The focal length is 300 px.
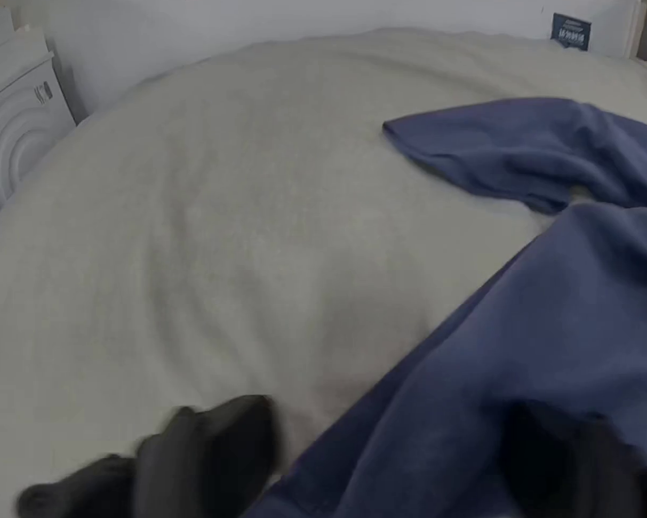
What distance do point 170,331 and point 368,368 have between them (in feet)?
0.320

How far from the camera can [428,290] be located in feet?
0.406

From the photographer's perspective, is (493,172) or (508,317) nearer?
(508,317)

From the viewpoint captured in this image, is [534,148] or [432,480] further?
[534,148]

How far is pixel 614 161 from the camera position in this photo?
146 mm

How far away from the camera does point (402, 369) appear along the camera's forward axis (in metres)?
0.103

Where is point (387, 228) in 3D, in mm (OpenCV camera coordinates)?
(32, -16, 152)

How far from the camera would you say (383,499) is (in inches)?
3.41

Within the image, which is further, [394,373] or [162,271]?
[162,271]

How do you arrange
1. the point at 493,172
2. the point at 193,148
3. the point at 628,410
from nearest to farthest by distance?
the point at 628,410 → the point at 493,172 → the point at 193,148

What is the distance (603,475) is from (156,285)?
20.7 cm

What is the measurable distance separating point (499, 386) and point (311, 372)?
79mm

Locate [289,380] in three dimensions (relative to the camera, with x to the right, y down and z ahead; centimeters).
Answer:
(-1.5, 4.6, 11.2)

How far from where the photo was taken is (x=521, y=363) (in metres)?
0.108

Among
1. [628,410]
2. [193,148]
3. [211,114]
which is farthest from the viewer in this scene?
[211,114]

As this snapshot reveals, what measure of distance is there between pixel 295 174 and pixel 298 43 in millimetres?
669

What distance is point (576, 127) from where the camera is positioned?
17.9 cm

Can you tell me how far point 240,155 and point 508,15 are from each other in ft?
3.438

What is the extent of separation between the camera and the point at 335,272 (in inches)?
5.51

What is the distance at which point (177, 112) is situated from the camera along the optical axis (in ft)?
1.255

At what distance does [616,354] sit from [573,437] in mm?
86

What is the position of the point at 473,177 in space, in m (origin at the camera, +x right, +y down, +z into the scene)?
(0.087, -0.050, 0.159)

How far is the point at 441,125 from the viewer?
8.03 inches
